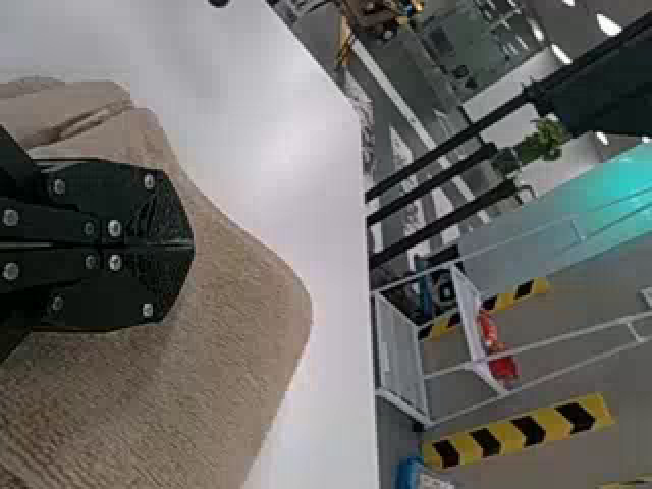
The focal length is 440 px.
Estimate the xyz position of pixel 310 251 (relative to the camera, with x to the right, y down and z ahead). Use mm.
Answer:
(-14, 6, 405)

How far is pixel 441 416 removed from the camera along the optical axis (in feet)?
6.567

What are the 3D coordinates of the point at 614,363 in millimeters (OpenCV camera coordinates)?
(1106, 458, 1649)

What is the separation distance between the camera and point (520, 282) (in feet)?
7.126

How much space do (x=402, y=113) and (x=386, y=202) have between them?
8.306 feet

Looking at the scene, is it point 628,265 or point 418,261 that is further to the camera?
point 418,261

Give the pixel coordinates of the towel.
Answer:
(239, 296)

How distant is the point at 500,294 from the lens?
7.248ft

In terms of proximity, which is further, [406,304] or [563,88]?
[406,304]

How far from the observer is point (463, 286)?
204.4 centimetres

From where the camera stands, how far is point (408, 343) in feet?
7.343

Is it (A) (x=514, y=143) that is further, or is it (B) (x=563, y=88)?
(A) (x=514, y=143)

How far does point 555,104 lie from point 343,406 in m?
1.836

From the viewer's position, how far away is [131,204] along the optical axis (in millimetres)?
181

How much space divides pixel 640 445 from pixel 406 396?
967 millimetres

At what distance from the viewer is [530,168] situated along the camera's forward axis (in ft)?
34.884

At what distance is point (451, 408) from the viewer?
6.590ft

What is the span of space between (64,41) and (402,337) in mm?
2090
